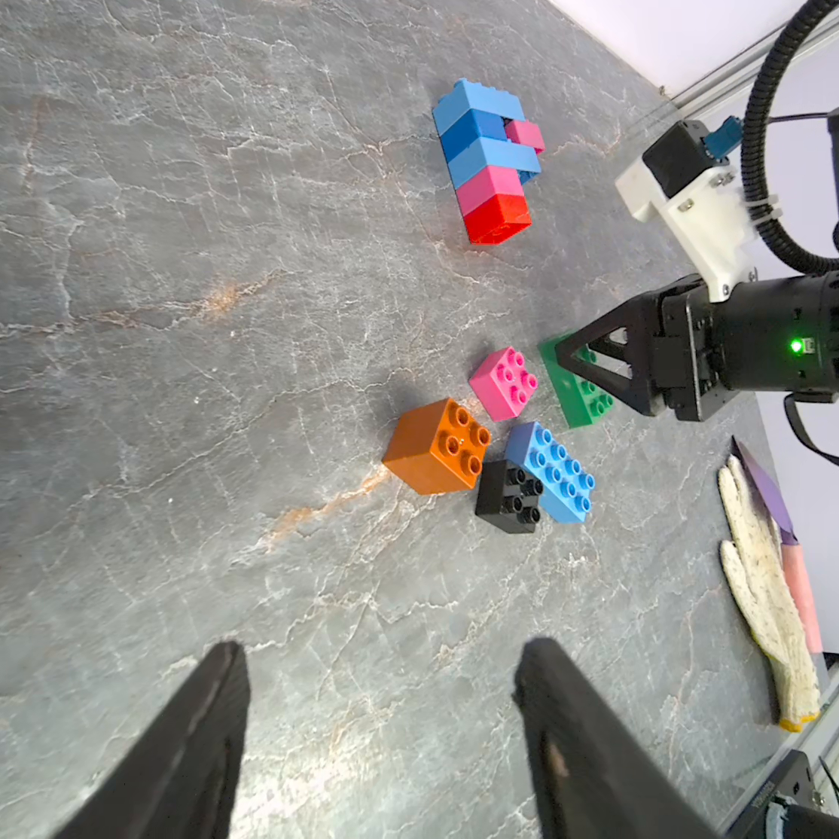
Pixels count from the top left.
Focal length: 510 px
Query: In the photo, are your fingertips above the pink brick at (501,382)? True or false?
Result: False.
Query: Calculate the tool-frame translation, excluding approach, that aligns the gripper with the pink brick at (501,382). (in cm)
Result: The in-plane displacement from the gripper axis to the pink brick at (501,382) amounts to 7.8 cm right and 5.4 cm down.
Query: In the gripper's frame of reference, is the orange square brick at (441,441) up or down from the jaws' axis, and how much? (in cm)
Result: It's 4.9 cm down in the gripper's frame.
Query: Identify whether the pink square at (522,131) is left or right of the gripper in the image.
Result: Right for the pink square at (522,131).
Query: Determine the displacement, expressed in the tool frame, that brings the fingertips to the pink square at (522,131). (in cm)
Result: Move 10.8 cm right, 7.3 cm up and 34.7 cm forward.
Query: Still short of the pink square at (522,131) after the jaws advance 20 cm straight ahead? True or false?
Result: true
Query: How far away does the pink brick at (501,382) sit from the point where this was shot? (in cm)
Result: 31.2 cm.
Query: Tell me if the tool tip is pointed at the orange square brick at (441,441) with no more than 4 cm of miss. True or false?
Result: false
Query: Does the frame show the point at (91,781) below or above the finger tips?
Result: The point at (91,781) appears below the finger tips in the frame.
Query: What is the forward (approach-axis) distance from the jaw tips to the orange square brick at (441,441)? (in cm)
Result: The orange square brick at (441,441): 14.7 cm.
